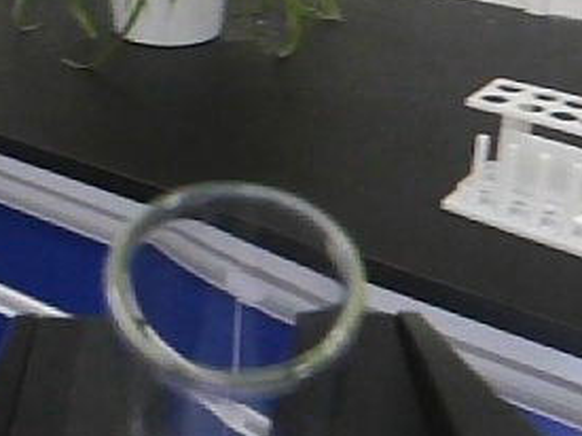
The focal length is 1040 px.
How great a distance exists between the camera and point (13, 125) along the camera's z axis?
1046 mm

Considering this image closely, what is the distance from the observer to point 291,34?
129.3 centimetres

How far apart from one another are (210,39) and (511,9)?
0.448m

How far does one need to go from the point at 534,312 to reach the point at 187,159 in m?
0.358

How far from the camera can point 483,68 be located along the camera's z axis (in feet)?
4.119

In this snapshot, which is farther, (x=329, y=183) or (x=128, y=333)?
(x=329, y=183)

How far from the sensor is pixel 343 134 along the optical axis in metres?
1.074

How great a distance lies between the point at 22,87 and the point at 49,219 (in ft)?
0.523

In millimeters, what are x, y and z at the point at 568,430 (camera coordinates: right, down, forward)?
(214, 163, 862)

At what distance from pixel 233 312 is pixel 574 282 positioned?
2.571ft

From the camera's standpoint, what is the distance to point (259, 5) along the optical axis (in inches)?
56.16

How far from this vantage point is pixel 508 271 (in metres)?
0.860

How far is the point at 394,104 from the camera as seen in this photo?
1.146 m

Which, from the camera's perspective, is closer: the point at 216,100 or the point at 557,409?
the point at 557,409

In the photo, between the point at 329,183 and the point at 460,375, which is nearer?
the point at 460,375

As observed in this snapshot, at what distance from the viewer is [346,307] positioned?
0.308 ft

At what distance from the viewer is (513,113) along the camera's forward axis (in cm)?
90.7

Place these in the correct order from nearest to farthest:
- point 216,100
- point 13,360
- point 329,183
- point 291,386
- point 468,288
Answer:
point 291,386, point 13,360, point 468,288, point 329,183, point 216,100

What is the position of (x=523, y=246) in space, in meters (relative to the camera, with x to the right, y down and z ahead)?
(0.192, 0.022, 0.898)

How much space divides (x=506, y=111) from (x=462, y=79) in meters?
0.323

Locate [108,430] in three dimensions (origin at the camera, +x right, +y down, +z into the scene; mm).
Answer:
(-17, 19, 98)

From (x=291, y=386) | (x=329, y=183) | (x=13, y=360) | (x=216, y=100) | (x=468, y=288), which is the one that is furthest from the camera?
(x=216, y=100)

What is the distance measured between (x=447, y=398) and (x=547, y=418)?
0.793 metres
